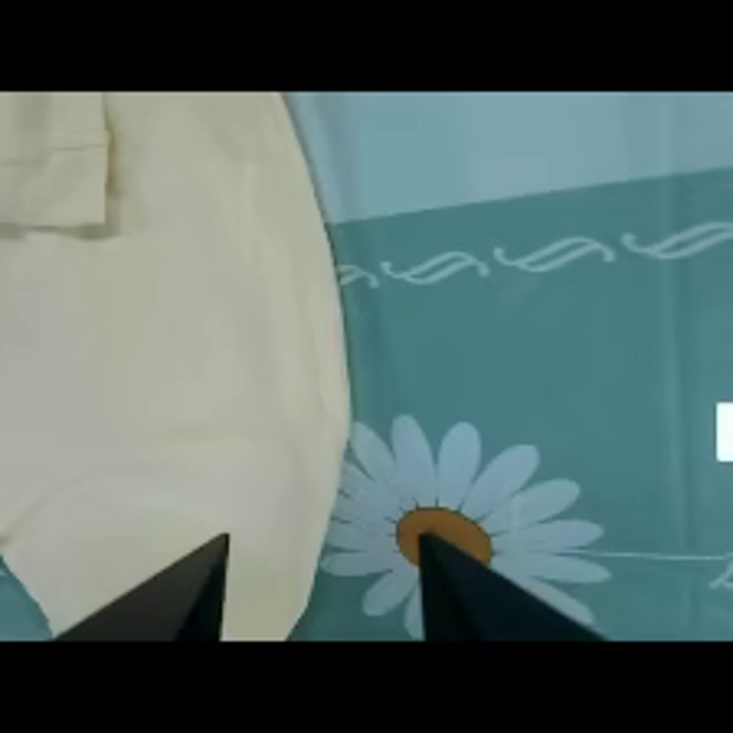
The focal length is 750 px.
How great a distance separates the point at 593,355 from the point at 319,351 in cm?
9.8

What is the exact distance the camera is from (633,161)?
0.22 metres

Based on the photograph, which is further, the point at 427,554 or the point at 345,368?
the point at 345,368

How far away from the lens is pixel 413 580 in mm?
332

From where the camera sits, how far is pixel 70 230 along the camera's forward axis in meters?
0.29

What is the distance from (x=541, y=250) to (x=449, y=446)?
0.285 feet

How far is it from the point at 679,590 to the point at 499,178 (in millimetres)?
175

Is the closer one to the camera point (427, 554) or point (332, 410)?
point (427, 554)

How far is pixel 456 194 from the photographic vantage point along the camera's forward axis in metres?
0.24

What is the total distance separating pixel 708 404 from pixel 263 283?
15.9cm

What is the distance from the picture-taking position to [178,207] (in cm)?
27.1

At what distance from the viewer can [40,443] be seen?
1.204 ft

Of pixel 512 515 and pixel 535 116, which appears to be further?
pixel 512 515

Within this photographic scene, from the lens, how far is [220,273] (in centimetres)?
28.1

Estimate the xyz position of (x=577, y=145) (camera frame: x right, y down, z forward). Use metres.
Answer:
(0.075, -0.076, 0.217)

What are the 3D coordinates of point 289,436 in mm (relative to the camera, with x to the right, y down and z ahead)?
(-12, 12, 312)

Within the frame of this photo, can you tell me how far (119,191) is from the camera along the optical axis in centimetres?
27.5

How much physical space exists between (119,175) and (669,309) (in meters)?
0.19

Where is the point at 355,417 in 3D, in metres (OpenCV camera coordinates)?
(0.015, 0.004, 0.299)

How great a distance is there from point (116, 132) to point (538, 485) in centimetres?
20.2

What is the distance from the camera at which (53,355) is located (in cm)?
33.3
